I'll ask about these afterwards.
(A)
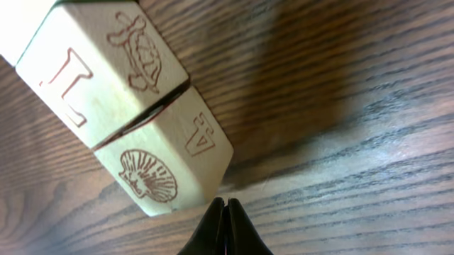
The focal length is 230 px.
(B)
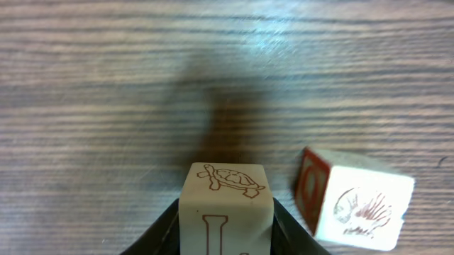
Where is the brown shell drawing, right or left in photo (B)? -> right
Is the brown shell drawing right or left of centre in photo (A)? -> left
